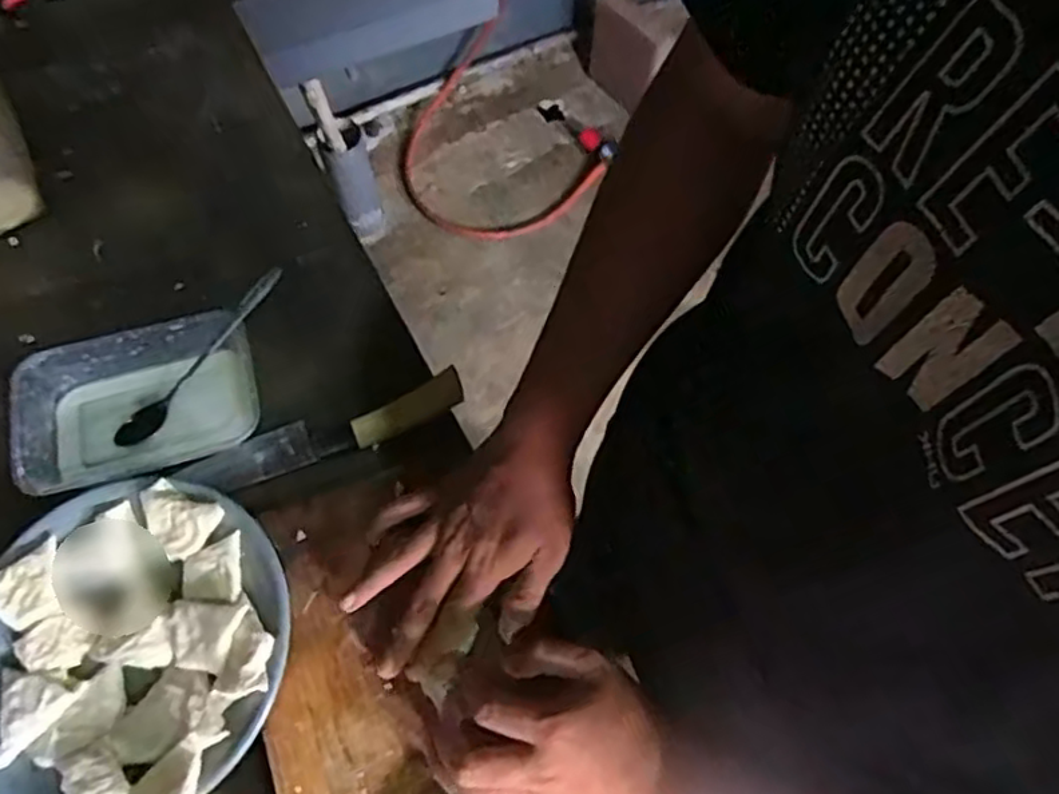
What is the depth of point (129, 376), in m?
0.573
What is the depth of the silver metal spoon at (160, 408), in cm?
60.1
